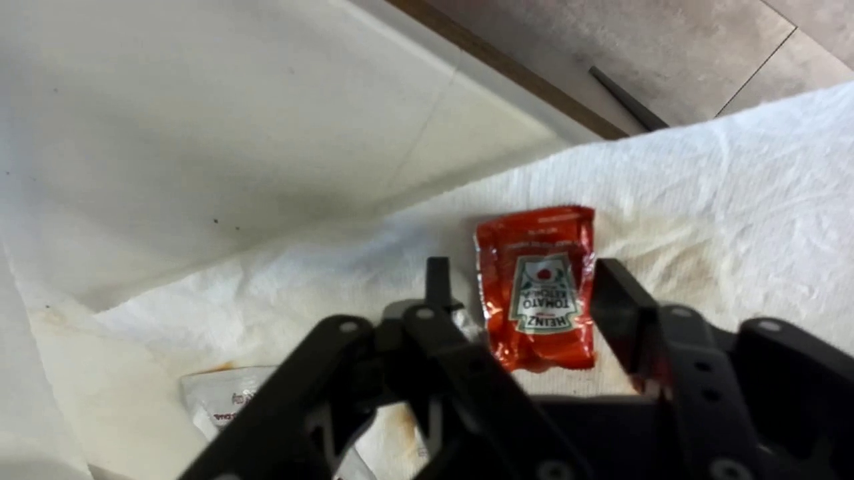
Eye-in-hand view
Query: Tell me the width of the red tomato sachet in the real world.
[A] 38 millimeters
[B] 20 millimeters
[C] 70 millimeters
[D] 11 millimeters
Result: [A]
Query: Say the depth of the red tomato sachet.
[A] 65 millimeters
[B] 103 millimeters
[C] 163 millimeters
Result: [C]
